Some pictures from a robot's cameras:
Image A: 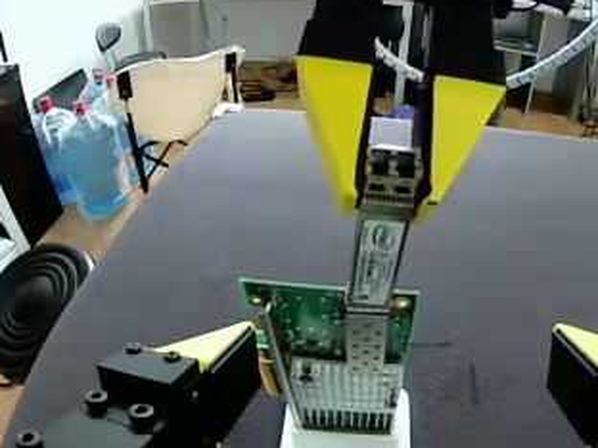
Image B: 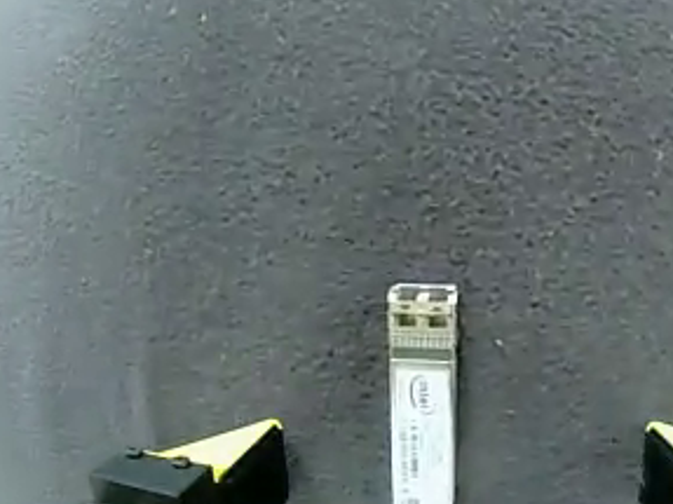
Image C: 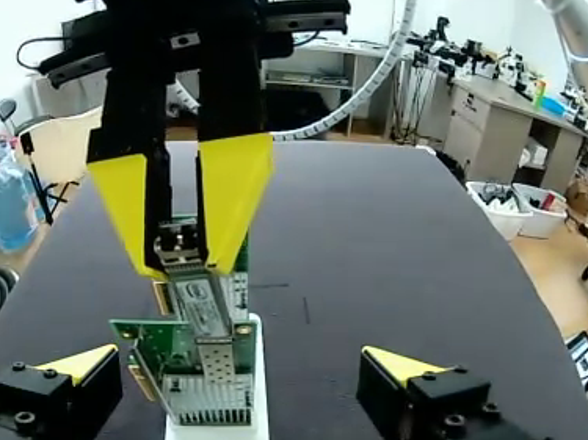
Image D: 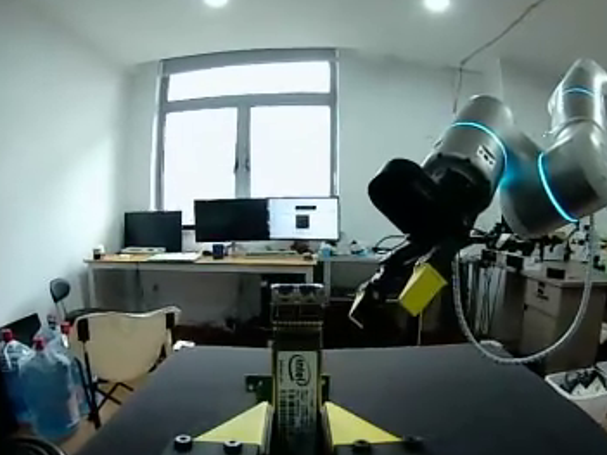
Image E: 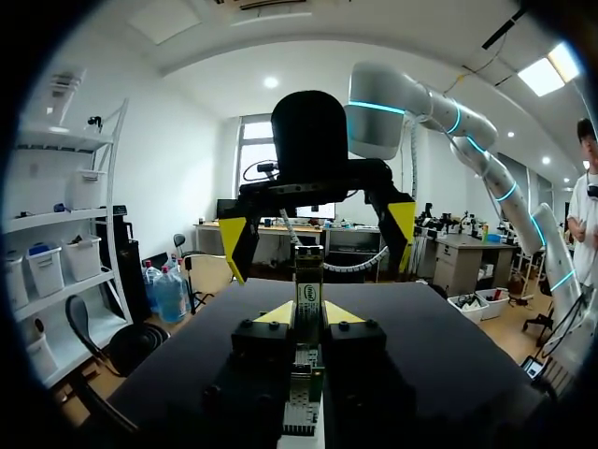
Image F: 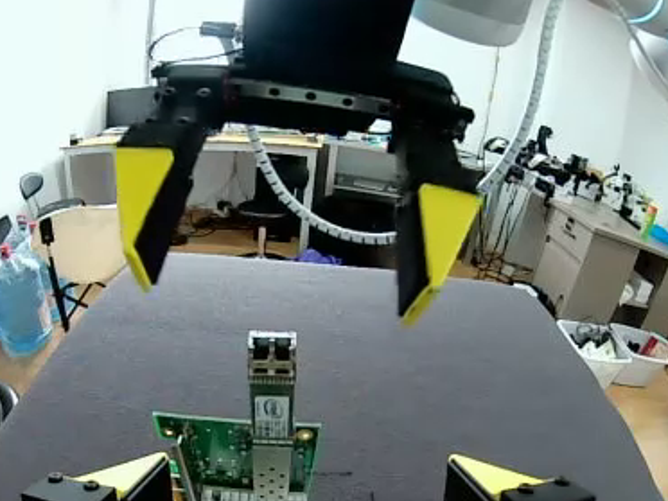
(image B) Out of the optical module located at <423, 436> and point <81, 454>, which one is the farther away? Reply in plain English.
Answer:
Point <81, 454> is farther.
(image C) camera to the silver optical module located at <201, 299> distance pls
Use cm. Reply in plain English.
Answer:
That's 10.9 cm.
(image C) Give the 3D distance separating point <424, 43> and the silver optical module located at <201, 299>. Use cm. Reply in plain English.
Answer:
242.6 cm or so.
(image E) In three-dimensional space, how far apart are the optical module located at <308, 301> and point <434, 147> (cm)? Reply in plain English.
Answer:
346.5 cm
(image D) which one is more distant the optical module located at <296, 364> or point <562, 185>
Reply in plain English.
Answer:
It would be point <562, 185>.
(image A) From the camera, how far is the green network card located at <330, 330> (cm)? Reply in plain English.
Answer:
That's 15.9 cm.
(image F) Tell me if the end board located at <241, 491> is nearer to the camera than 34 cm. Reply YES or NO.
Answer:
YES
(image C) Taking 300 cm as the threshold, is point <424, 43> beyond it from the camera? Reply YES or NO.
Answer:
NO
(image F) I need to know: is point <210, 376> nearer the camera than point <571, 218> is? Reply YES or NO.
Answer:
YES
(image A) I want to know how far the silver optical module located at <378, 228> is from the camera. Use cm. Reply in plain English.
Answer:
The camera is 11.8 cm from the silver optical module located at <378, 228>.
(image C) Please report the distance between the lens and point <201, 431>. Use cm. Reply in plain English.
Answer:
20.4 cm.
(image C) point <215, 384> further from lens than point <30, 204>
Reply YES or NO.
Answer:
NO
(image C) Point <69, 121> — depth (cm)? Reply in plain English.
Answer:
The depth is 103.5 cm.
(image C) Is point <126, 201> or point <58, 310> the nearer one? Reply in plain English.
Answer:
Looks like point <126, 201>.
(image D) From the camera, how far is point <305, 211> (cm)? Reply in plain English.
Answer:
Depth: 290.8 cm.
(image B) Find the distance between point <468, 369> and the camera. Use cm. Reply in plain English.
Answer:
10.2 cm from the camera.
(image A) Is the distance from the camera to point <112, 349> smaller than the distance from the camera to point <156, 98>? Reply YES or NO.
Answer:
YES
